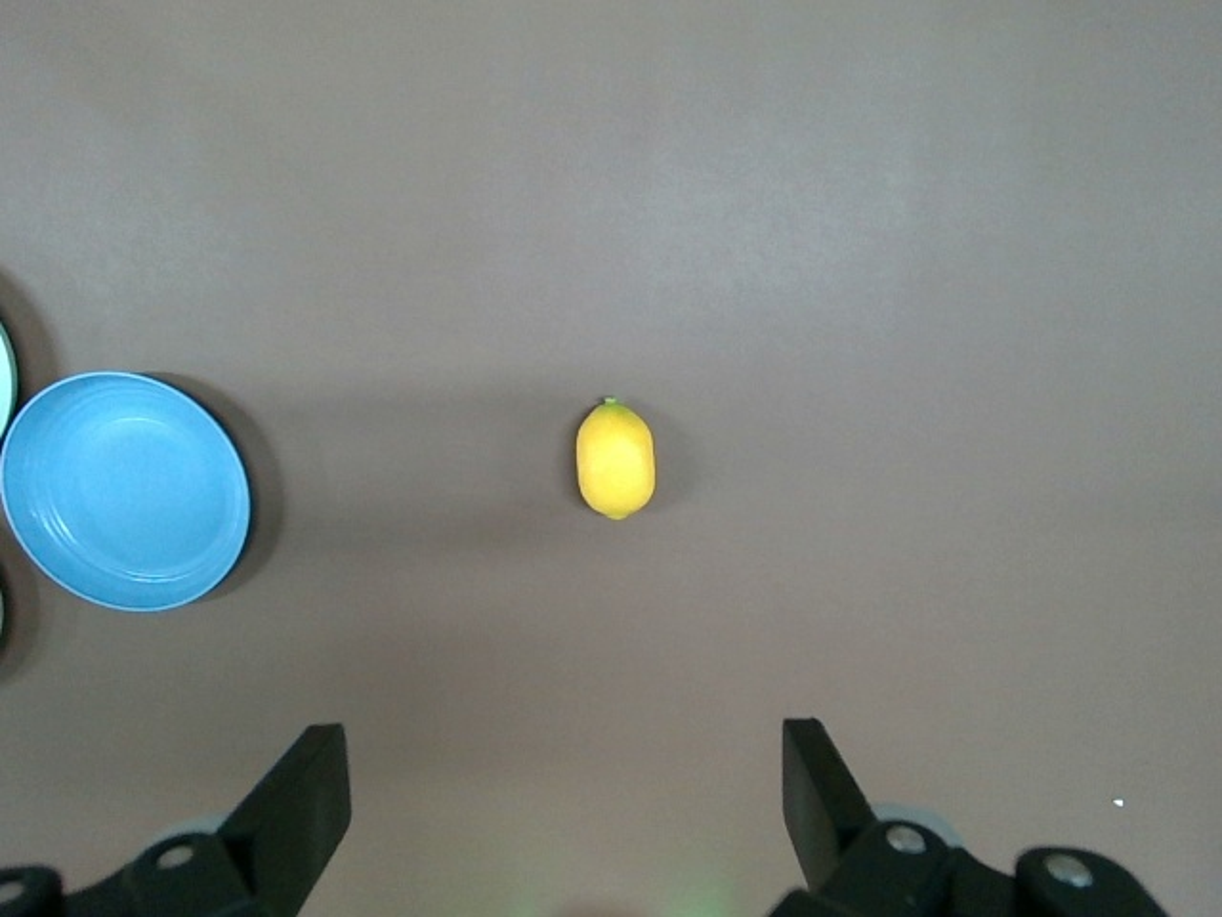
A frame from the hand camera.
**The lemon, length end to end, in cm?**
9.2 cm

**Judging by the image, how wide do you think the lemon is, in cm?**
6.0 cm

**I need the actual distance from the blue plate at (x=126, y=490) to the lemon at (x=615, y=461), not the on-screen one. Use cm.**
40.5 cm

